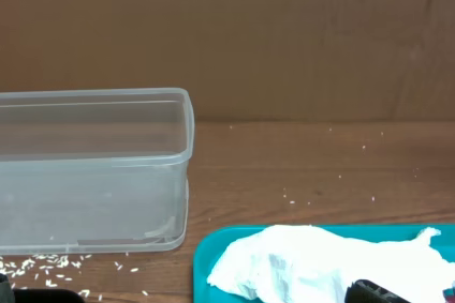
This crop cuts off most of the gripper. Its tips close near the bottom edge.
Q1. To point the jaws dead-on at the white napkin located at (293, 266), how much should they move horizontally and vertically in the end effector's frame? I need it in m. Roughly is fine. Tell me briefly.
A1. Move 0.08 m to the right and 0.11 m down.

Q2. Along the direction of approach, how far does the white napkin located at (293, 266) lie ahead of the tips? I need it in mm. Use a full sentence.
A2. Ignoring sideways offset, the white napkin located at (293, 266) is ahead of the fingertips along the gripper's pointing direction by 134 mm.

